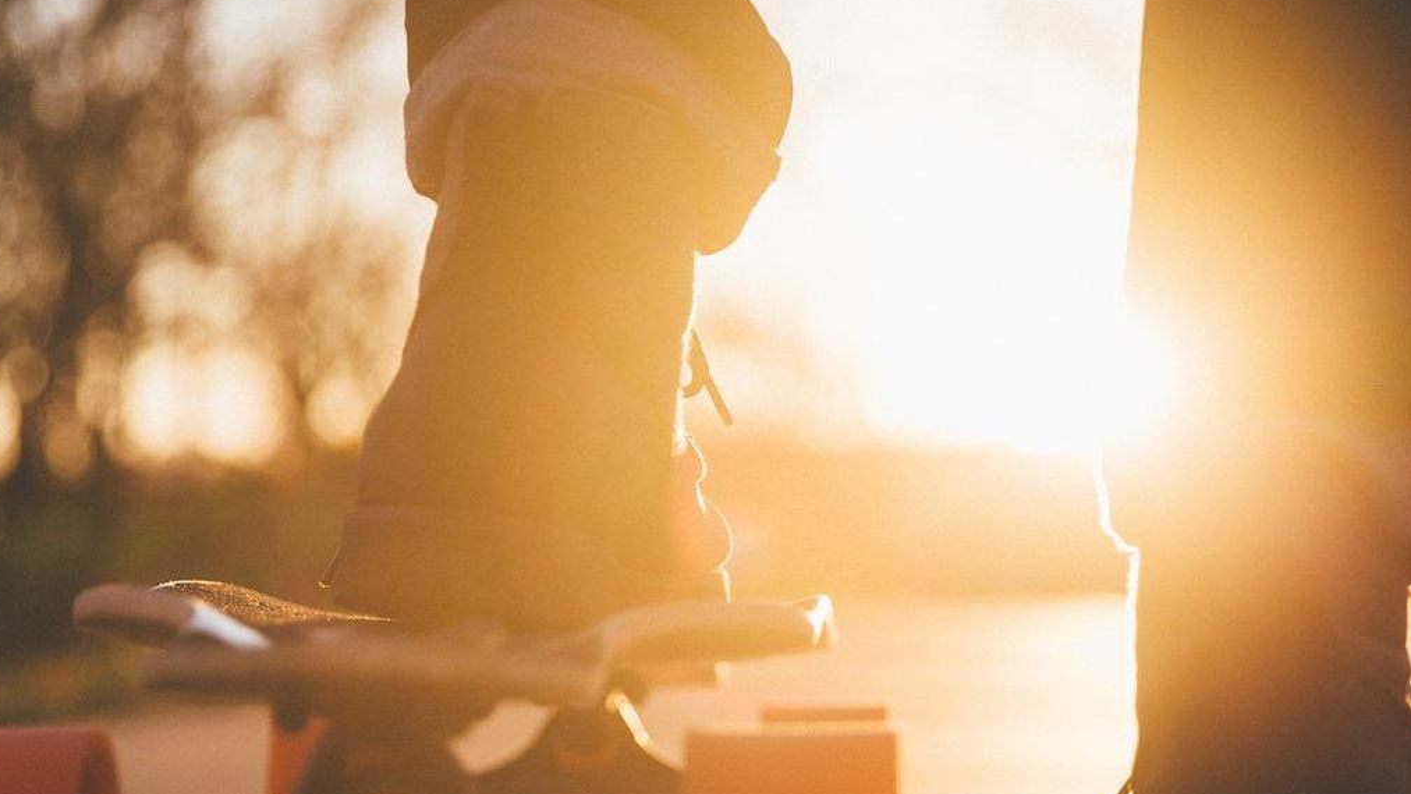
The longboard deck — depth?
[A] 86.0 cm [B] 45.0 cm
Answer:
A
